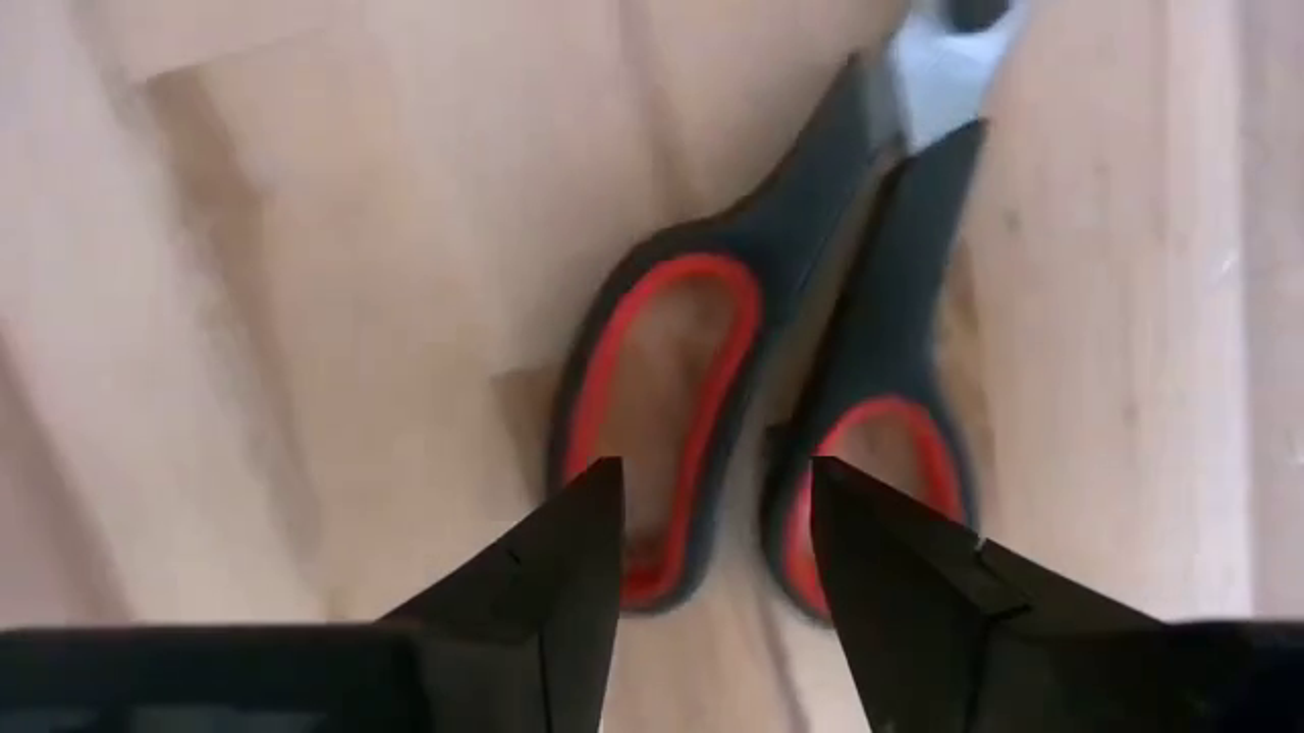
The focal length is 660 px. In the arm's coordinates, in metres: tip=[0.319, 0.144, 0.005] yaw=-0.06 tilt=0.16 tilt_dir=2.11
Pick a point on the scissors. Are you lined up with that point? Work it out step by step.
Scissors: pixel (899, 108)
Where the gripper would land: (728, 455)
Gap right in the image ≈ 0.025 m
Gap up in the image ≈ 0.060 m
Image right, in the arm's axes = (cos(yaw), sin(yaw)) = (cos(-0.06), sin(-0.06)) = (0.998, -0.060)
Image up, in the arm's axes = (-sin(yaw), cos(yaw)) = (0.060, 0.998)
Move = gap right × image right + gap up × image up = 0.025 × (0.998, -0.060) + 0.060 × (0.060, 0.998) = (0.029, 0.058) m
Target = tip + move = (0.319, 0.144) + (0.029, 0.058) = (0.348, 0.202) m
Length of the move = √(0.029² + 0.058²) = 0.065 m
Lined up (within 0.02 m)? 0.065 ≥ 0.02, so no
